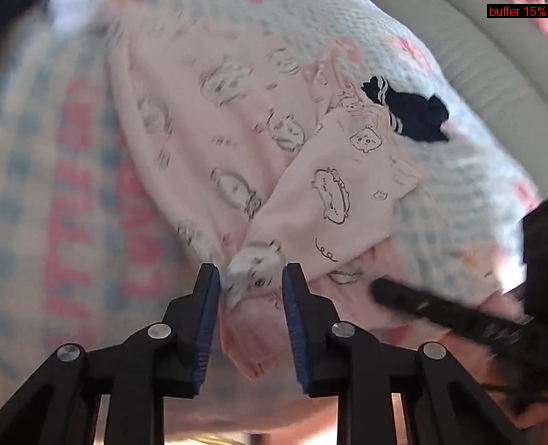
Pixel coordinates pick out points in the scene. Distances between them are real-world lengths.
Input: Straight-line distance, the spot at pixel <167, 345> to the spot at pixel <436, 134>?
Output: 606 millimetres
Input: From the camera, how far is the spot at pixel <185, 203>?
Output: 167 millimetres
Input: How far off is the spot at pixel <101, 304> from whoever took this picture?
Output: 123 millimetres
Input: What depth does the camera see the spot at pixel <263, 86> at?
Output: 274 millimetres
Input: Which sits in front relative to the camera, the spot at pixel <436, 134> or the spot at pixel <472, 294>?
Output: The spot at pixel <472, 294>
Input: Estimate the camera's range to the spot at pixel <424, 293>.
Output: 184 millimetres
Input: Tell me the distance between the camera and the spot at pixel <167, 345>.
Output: 74 millimetres
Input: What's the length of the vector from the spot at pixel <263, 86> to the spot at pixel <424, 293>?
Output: 230 millimetres
